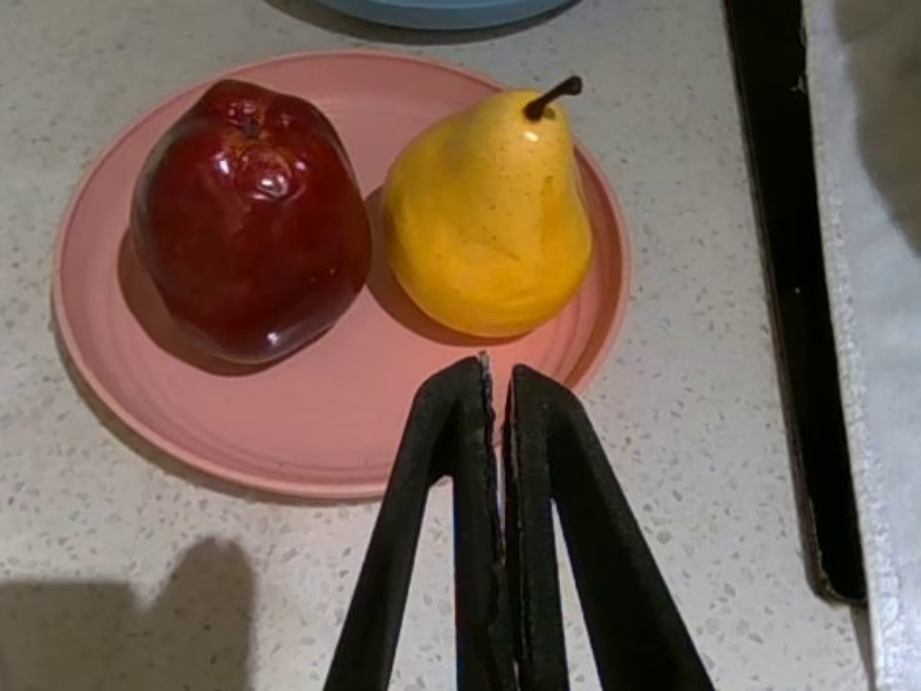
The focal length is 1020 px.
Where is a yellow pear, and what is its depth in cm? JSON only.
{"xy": [483, 207], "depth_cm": 30.6}
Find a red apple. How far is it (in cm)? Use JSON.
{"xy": [247, 199], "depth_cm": 29.1}
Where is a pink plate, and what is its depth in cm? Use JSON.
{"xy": [290, 429], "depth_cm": 34.4}
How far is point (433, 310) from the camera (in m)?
0.340
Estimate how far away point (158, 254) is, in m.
0.307
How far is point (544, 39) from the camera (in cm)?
45.2
